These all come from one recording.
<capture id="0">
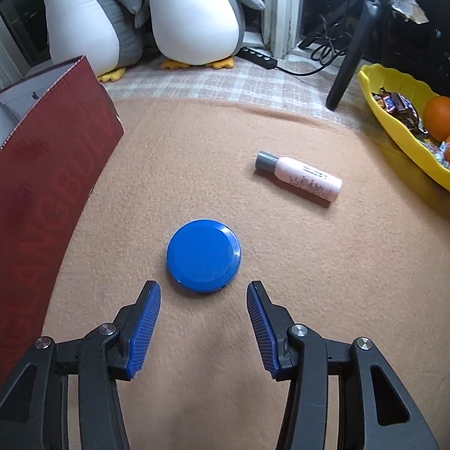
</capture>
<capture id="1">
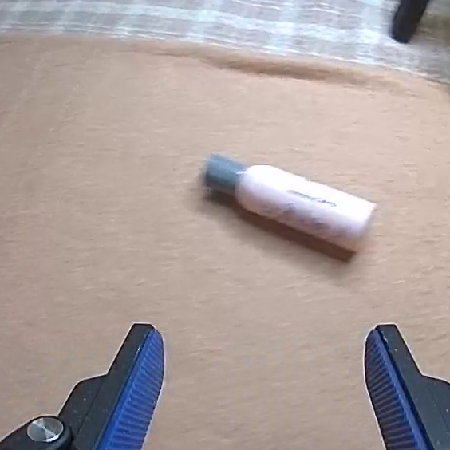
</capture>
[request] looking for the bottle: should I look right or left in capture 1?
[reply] Right.
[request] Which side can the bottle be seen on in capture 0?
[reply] Right.
